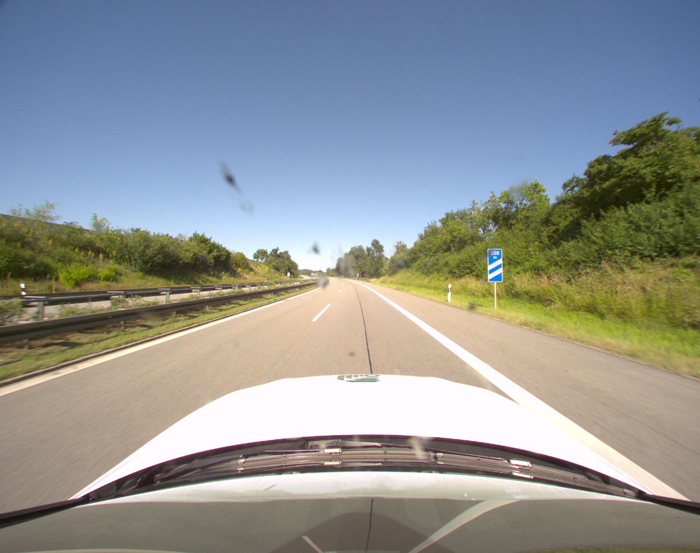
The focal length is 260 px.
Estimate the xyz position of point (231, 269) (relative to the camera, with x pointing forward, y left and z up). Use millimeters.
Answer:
(56758, 26699, 1109)

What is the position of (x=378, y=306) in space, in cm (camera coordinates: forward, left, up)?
(1346, -121, -158)

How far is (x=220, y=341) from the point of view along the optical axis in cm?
654

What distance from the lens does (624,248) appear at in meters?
9.99

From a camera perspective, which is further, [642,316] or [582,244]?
[582,244]

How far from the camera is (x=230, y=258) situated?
53996 mm

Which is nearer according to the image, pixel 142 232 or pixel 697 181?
pixel 697 181

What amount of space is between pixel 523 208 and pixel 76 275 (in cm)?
3963

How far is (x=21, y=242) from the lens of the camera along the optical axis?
69.3 ft

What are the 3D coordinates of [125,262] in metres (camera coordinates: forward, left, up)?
(29.30, 25.65, 1.41)

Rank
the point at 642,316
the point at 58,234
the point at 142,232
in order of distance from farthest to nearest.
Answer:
1. the point at 142,232
2. the point at 58,234
3. the point at 642,316

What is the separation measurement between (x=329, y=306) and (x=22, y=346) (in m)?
10.1

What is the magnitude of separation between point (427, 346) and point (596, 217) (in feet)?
45.0

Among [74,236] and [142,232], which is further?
[142,232]

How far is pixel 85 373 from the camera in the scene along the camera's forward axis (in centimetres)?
440

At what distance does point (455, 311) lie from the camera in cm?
1064

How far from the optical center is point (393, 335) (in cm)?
666

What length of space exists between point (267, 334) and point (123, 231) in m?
33.1

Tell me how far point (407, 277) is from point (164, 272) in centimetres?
3682

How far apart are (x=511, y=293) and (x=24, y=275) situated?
3328cm

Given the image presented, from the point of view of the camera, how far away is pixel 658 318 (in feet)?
24.0

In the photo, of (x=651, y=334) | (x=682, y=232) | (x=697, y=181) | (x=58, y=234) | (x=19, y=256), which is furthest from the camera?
(x=58, y=234)

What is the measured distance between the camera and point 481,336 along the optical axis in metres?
6.39
